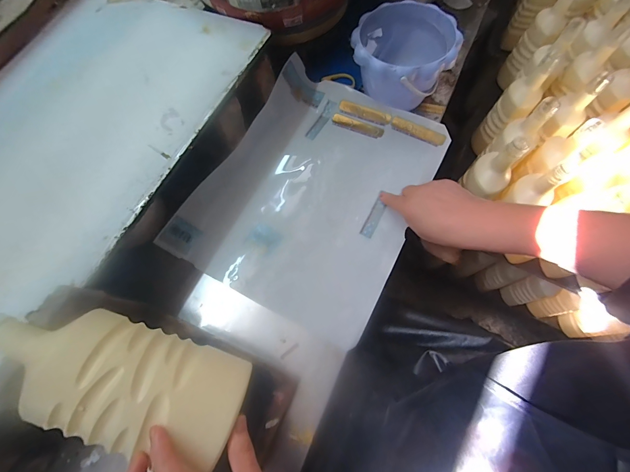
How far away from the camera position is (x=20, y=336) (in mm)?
273

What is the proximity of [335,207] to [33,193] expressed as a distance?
39.2cm

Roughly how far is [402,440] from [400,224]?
28.3 centimetres

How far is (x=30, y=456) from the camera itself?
1.125 feet

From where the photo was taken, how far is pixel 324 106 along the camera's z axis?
0.530m

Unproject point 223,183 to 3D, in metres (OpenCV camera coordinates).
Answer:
(-0.148, -0.086, 0.481)

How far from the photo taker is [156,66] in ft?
1.392

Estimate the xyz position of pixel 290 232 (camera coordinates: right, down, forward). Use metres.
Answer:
(-0.036, -0.006, 0.454)

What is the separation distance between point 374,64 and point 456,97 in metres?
0.959

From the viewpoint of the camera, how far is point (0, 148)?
40.2cm

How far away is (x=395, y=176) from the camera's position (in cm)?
48.3

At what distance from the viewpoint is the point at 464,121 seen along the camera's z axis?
114.6cm

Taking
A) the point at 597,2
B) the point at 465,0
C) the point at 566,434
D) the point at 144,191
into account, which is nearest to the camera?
the point at 566,434

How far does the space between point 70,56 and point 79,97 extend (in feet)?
0.314

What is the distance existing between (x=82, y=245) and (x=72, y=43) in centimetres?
35.7

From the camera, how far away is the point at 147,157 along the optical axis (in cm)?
37.6

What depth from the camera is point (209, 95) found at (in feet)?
1.301

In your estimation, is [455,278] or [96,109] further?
[455,278]

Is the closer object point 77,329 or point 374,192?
point 77,329

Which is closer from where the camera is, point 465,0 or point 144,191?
point 144,191

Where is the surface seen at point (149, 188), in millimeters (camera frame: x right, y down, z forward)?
(-197, -58, 358)

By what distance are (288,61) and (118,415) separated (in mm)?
544

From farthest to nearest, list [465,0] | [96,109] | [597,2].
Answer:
[597,2], [465,0], [96,109]
